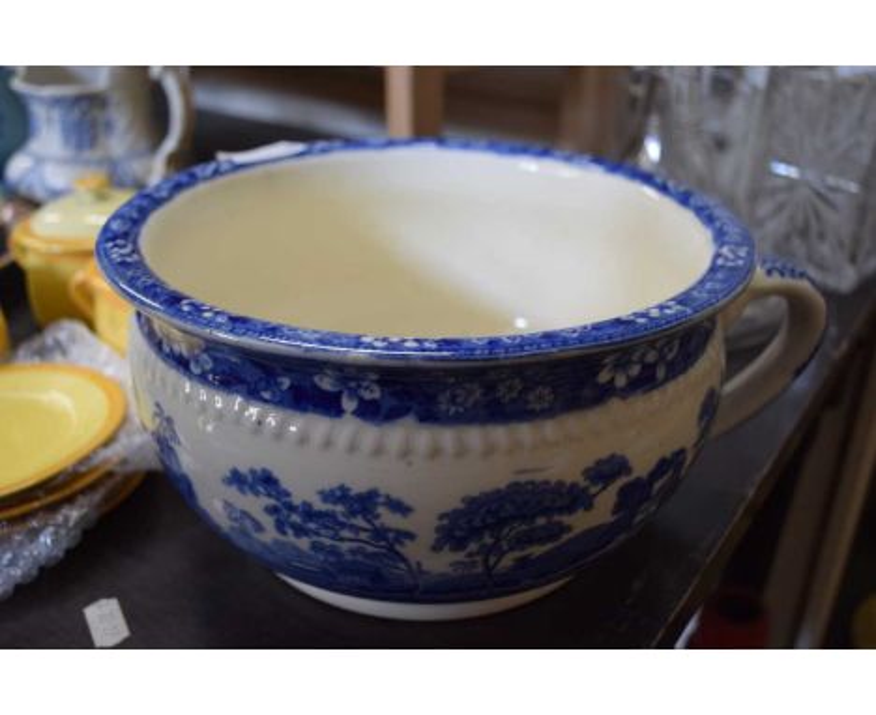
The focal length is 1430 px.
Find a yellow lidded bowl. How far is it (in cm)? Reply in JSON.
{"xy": [62, 246], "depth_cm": 76.0}
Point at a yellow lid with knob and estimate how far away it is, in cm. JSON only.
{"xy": [79, 210], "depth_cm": 78.5}
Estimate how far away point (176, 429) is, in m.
0.552
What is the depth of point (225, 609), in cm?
60.7
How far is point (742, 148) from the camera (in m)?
0.890
